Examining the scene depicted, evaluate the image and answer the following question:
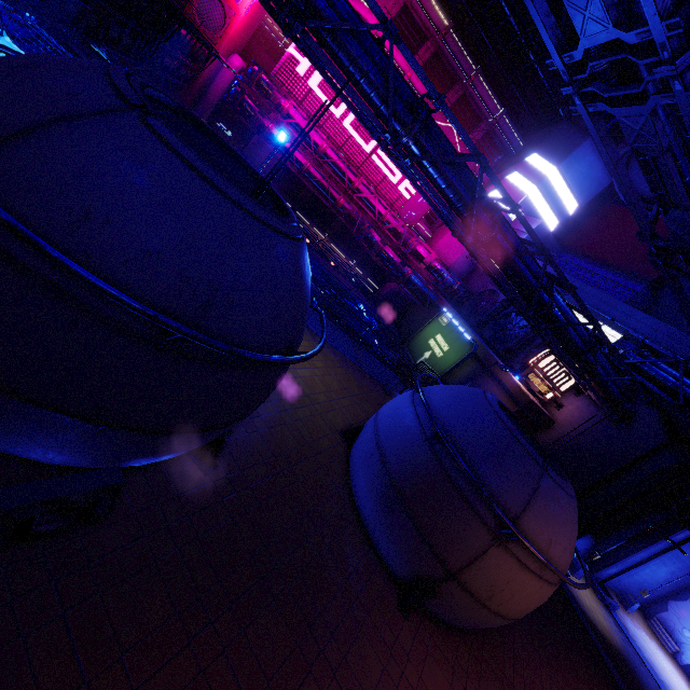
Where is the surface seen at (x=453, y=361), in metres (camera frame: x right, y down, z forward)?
(9.22, 1.42, 29.34)

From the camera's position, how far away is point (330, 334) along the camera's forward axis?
20.8 m

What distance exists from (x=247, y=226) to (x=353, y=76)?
330 cm

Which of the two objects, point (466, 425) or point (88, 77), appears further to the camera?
point (466, 425)

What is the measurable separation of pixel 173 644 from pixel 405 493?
615 centimetres

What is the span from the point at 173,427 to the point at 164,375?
114 cm

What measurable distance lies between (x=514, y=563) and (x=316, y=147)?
128 ft

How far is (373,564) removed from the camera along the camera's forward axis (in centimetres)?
963

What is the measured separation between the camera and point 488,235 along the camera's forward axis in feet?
45.5

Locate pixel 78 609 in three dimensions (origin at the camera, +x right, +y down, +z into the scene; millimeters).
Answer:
(-3671, 3641, 4746)

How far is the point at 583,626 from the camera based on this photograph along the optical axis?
58.6 feet

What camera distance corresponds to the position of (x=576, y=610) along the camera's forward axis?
18.5m

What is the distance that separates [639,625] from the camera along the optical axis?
2639cm

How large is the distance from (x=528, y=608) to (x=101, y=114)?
14.0m

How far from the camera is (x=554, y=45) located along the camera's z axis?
6.41 meters

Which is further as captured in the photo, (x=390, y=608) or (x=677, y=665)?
(x=677, y=665)

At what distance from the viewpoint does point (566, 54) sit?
6379 millimetres

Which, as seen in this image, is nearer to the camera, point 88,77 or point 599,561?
point 88,77

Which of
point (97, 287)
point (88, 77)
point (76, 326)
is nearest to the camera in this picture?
point (97, 287)

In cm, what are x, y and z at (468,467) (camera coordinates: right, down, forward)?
(335, 332, 935)

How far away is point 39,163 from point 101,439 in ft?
12.2

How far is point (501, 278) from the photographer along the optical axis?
1505 cm

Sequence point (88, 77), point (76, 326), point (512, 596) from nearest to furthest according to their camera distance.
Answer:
1. point (76, 326)
2. point (88, 77)
3. point (512, 596)
